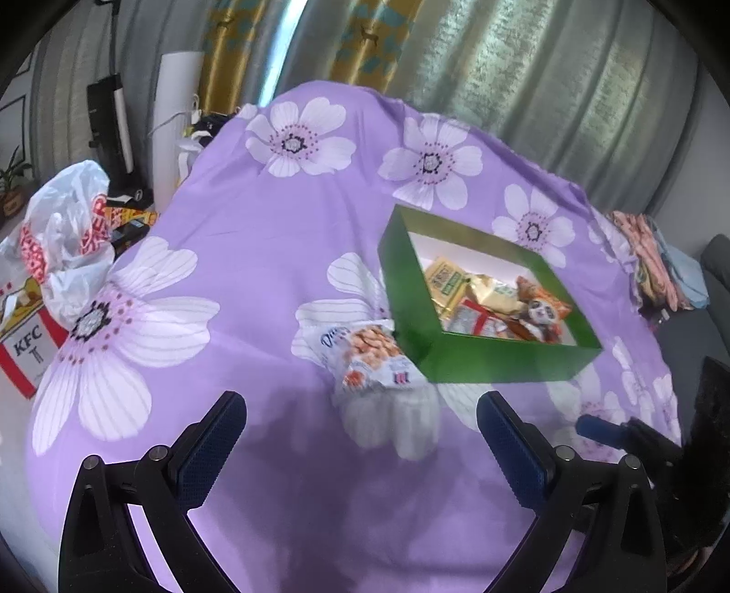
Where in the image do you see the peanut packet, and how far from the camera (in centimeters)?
(377, 361), 19.0 centimeters

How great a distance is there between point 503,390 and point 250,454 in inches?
9.72

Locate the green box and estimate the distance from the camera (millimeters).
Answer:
(493, 363), 231 millimeters

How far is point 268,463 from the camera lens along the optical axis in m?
0.153

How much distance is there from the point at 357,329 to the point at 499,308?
0.675ft

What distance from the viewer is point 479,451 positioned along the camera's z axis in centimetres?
20.4

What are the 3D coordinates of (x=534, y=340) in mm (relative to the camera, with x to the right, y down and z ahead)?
(185, 30, 261)

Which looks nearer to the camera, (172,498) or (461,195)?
(172,498)

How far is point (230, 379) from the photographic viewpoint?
18.4 cm

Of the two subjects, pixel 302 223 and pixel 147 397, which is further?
pixel 302 223

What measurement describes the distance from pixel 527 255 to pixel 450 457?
13.66 inches

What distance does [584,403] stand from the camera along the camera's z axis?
282mm

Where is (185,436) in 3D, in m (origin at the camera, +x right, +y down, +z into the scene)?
(-0.057, 0.040, 0.071)

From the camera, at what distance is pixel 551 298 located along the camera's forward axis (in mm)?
278

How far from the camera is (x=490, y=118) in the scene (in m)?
0.767

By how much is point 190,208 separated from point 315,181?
22.7 centimetres

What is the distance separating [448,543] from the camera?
0.458 feet

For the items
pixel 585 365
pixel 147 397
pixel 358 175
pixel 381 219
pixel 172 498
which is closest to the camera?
pixel 172 498

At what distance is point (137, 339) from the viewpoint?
0.170m
